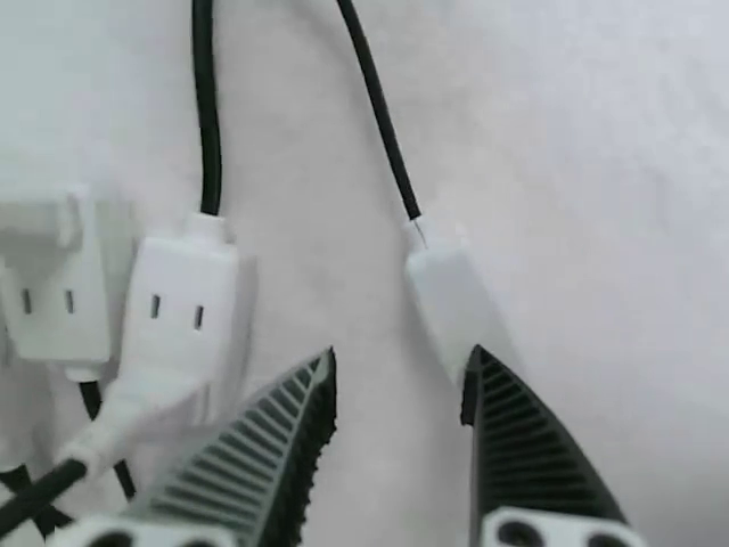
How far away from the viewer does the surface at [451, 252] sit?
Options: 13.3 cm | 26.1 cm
13.3 cm
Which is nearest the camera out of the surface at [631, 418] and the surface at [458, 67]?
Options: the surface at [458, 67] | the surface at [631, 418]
the surface at [458, 67]
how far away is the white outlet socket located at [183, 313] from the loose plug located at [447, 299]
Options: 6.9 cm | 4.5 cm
6.9 cm
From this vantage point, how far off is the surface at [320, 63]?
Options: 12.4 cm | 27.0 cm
12.4 cm
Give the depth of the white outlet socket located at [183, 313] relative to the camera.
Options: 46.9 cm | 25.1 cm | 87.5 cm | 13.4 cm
13.4 cm
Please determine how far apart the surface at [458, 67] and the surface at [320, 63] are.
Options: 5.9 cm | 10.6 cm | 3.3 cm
3.3 cm
